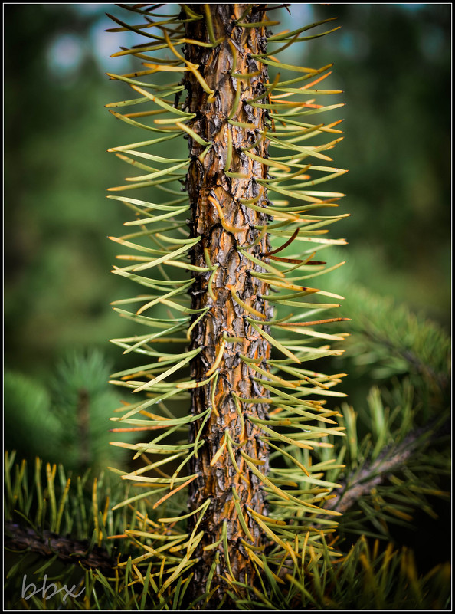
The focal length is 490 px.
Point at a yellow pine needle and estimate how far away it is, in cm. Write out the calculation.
Position in the image: (174, 491)
Endpoints: (152, 507), (197, 474)
Apparent size = sqrt((197 - 152)^2 + (507 - 474)^2) = 56 px
Real size: about 2.7 cm
Distance = focal length * real size / apparent size = 490 * 2.7 / 56 = 23.6 cm
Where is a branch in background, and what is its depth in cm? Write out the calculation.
Position in the image: (384, 467)
Endpoints: (328, 508), (448, 418)
Apparent size = sqrt((448 - 328)^2 + (508 - 418)^2) = 150 px
Real size: about 10.4 cm
Distance = focal length * real size / apparent size = 490 * 10.4 / 150 = 34.0 cm
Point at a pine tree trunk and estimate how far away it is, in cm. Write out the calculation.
Position in the image: (217, 293)
Endpoints: (217, 602), (227, 8)
Apparent size = sqrt((227 - 217)^2 + (602 - 8)^2) = 594 px
Real size: about 31.0 cm
Distance = focal length * real size / apparent size = 490 * 31.0 / 594 = 25.6 cm
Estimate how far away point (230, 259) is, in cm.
25.2
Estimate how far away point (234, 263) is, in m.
0.252
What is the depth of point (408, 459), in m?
0.344
